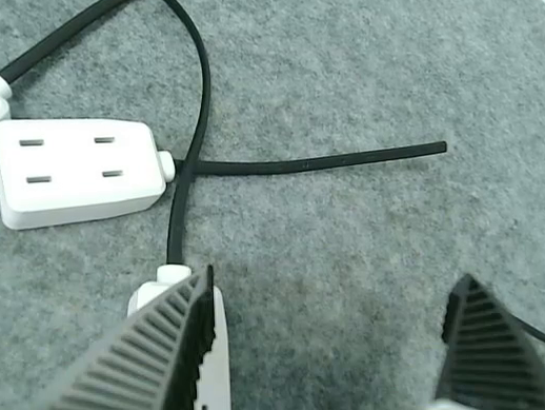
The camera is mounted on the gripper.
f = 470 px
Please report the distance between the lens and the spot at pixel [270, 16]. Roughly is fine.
234 mm
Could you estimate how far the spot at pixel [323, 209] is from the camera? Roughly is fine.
209 mm
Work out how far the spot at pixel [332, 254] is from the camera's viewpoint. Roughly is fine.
203 mm
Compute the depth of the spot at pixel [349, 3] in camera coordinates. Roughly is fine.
264 mm
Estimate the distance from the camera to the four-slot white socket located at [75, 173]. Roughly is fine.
144 mm
